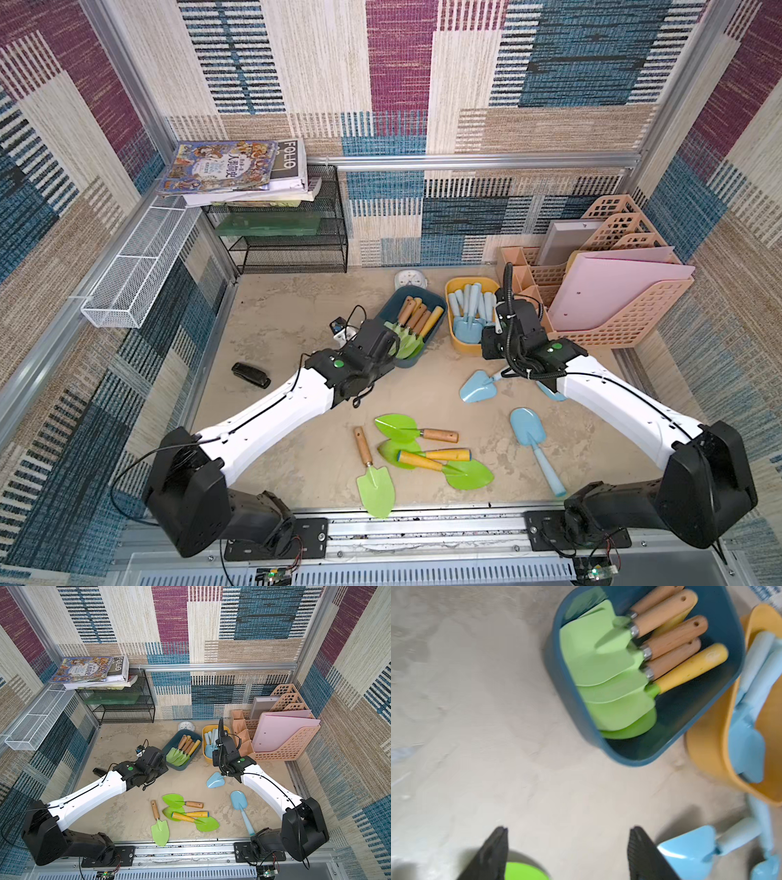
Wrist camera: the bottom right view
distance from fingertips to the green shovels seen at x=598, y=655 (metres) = 0.199
